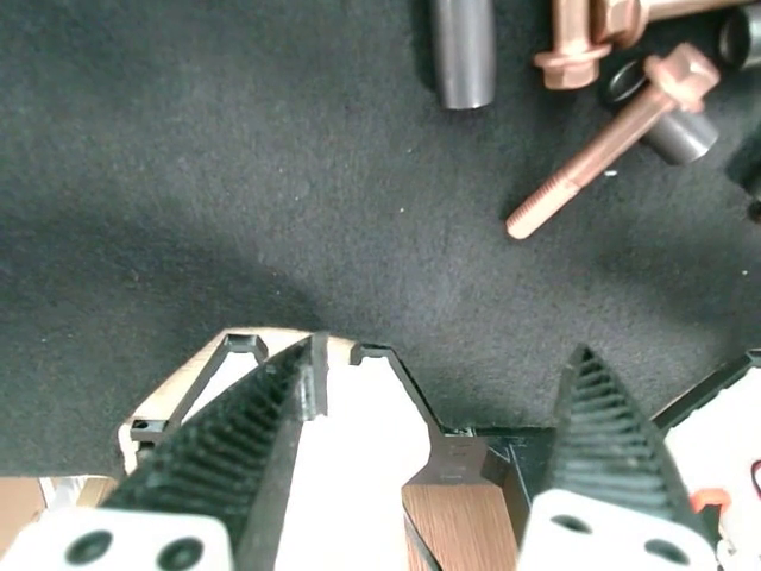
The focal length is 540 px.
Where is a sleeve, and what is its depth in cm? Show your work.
Position in the image: (464, 49)
Endpoints: (436, 55), (495, 52)
Size in the image = sqrt((495 - 436)^2 + (55 - 52)^2) = 59 px
Actual size: about 1.6 cm
Distance from the camera = focal length * actual size / size in the image = 540 * 1.6 / 59 = 14.6 cm
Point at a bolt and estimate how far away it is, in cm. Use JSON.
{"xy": [595, 148], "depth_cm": 16.0}
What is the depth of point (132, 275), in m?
0.198
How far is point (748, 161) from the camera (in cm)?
18.0
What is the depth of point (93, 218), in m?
0.186
